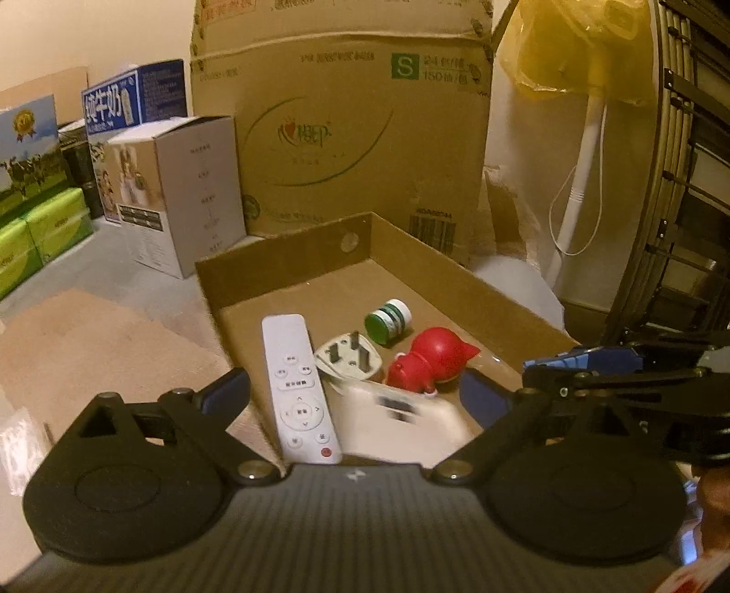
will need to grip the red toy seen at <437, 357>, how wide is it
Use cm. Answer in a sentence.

For the red toy seen at <437, 357>, the width is 3.9 cm.

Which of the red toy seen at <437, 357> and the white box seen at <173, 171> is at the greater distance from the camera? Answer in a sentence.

As for the red toy seen at <437, 357> and the white box seen at <173, 171>, the farther away is the white box.

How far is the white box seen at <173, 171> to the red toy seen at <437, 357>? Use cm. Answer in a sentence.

In the real scene, the white box seen at <173, 171> and the red toy seen at <437, 357> are separated by 33.3 cm, point to point.

